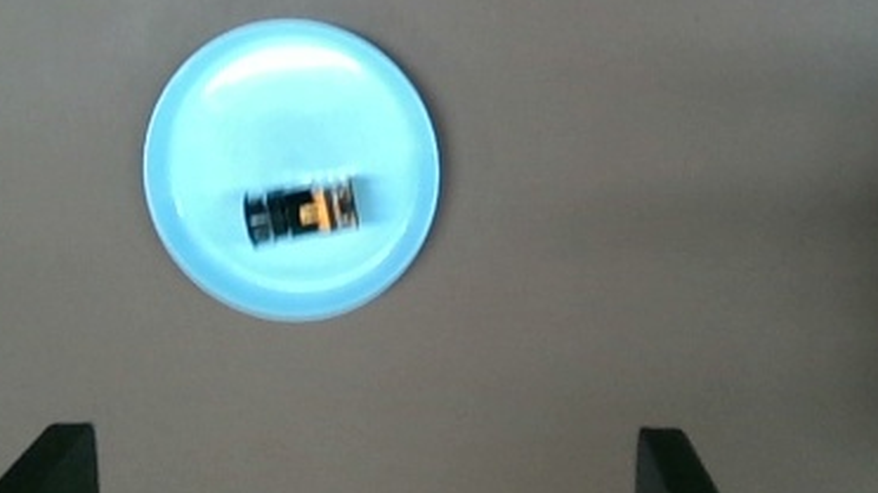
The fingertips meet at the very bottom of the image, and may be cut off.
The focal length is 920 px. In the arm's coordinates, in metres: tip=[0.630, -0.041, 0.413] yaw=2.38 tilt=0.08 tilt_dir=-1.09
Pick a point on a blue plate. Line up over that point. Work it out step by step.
Blue plate: pixel (284, 104)
Where the gripper would land: (459, 190)
Offset right in the image ≈ -0.107 m
Offset up in the image ≈ 0.056 m
Image right, in the arm's axes = (cos(yaw), sin(yaw)) = (cos(2.38), sin(2.38)) = (-0.724, 0.690)
Image up, in the arm's axes = (-sin(yaw), cos(yaw)) = (-0.690, -0.724)
Move = offset right × image right + offset up × image up = -0.107 × (-0.724, 0.690) + 0.056 × (-0.690, -0.724) = (0.039, -0.114) m
New position = tip + move = (0.630, -0.041) + (0.039, -0.114) = (0.669, -0.155) m
Length of the move = √(0.039² + (-0.114)²) = 0.120 m
Lined up before moving (within 0.02 m)? 0.120 ≥ 0.02, so no
